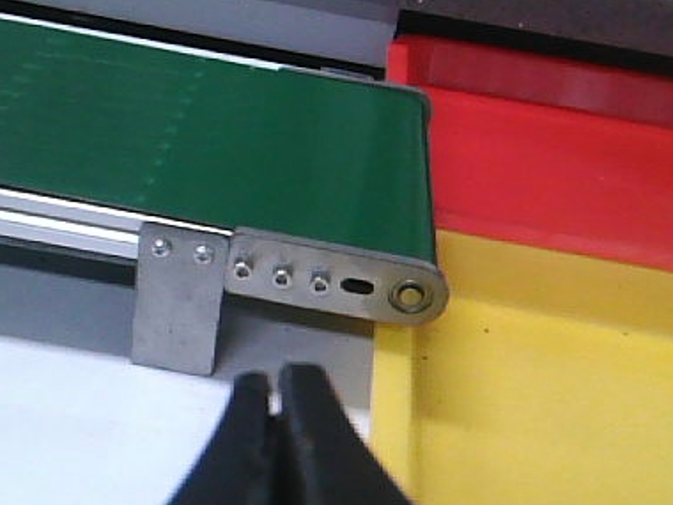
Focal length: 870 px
depth of pixel (163, 348) - 345 mm
distance from camera to pixel (604, 360) - 403 mm
farther object (pixel (666, 135) | pixel (172, 282)) - pixel (666, 135)
nearest pick (pixel (124, 185), pixel (659, 29)) - pixel (124, 185)
range pixel (659, 29) to pixel (666, 135) - 76 mm
distance camera to pixel (264, 406) - 102 mm
